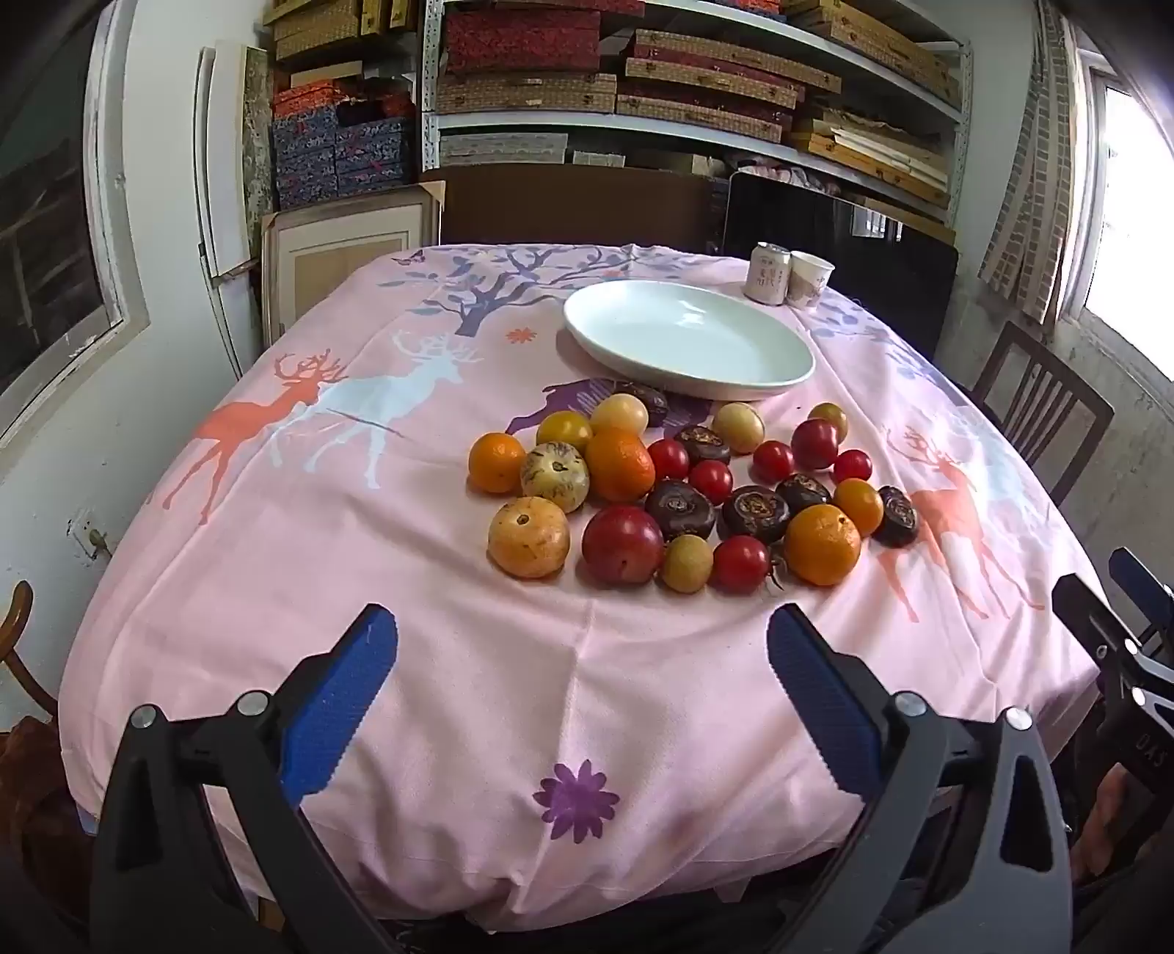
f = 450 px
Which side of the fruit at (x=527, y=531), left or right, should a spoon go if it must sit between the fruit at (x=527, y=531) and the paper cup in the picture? right
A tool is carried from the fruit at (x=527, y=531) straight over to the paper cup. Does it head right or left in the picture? right
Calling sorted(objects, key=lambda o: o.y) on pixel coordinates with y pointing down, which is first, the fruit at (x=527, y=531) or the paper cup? the paper cup
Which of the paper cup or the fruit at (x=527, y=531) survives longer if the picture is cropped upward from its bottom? the paper cup
